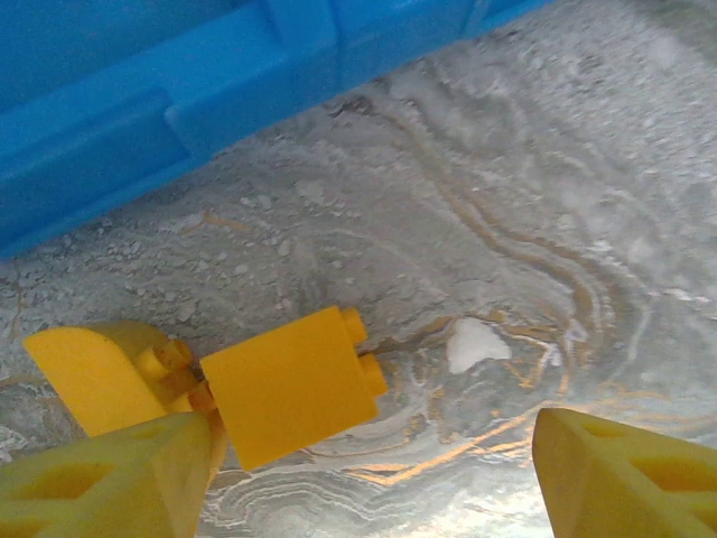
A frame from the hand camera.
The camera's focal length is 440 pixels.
Suppose someone pokes the blue tray at (123, 92) so it slides right in the picture; does it go toward the centre or away from the centre of the frame? toward the centre
Which side of the blue tray at (123, 92) do I nudge, left or right, so it ends up farther from the middle of the image? right
